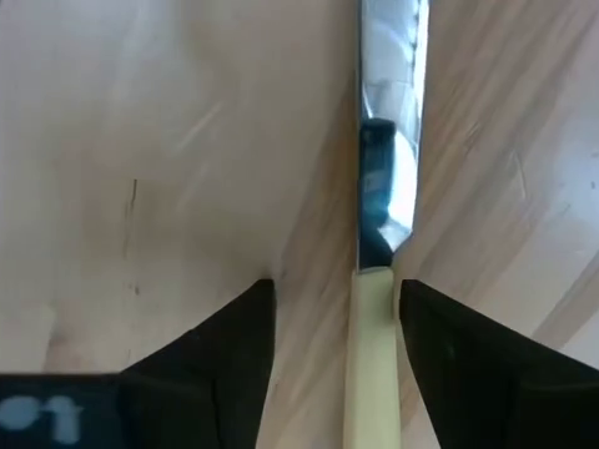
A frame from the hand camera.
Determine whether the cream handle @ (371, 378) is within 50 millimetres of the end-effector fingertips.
yes
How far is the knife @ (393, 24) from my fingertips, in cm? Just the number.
6.7
